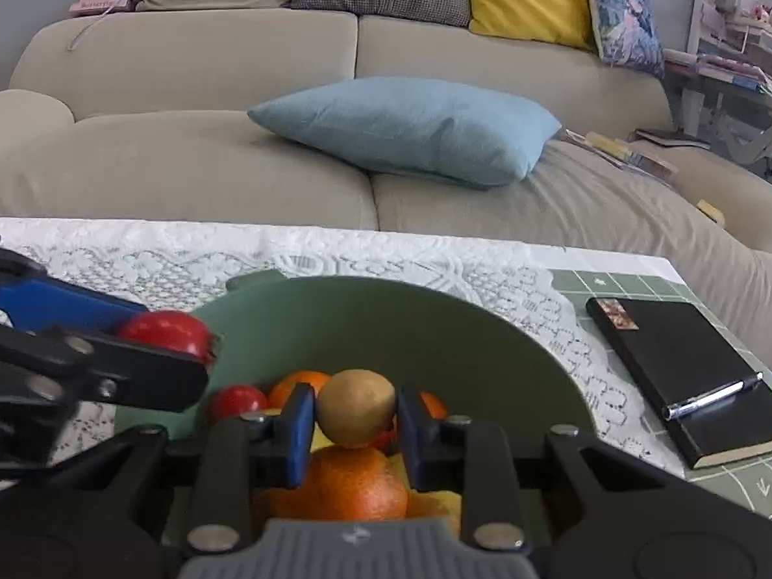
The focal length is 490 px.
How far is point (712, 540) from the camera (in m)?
0.04
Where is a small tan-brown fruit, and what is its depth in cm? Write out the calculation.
Position in the image: (356, 408)
Edges: (356, 369), (356, 448)
Span in the image = 448 - 369 = 79 px
True span ≈ 2.4 cm
Depth = focal length × true span / span in the image = 490 × 2.4 / 79 = 14.9 cm
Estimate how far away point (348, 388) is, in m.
0.14
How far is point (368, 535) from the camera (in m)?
0.06
